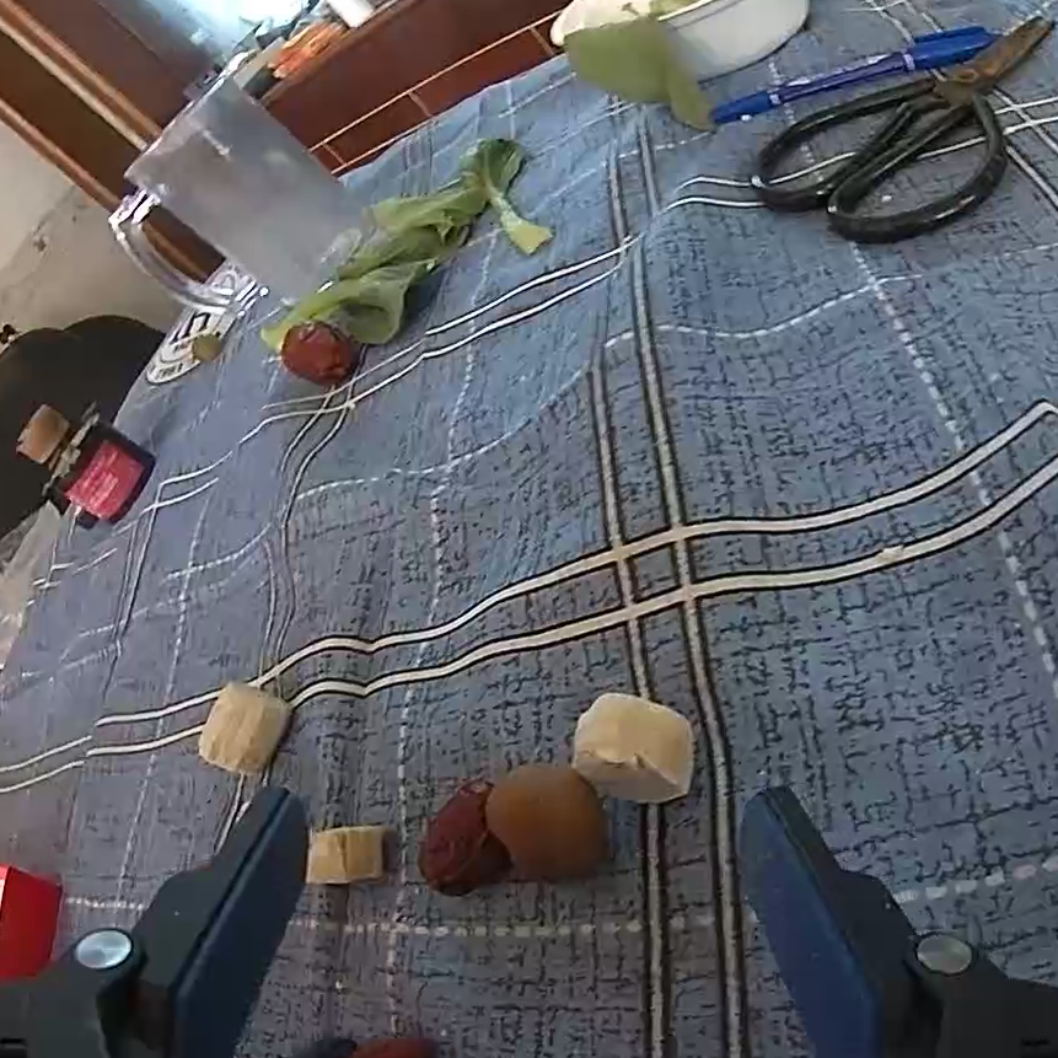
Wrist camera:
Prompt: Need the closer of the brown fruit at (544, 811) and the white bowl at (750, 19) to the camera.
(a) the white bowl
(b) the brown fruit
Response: b

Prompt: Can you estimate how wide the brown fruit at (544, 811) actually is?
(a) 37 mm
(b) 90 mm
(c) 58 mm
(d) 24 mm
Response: d

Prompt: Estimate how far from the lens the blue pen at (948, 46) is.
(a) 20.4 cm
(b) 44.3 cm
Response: a

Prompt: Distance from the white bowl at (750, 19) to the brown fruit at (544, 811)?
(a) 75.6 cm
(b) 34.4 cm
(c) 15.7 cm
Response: b

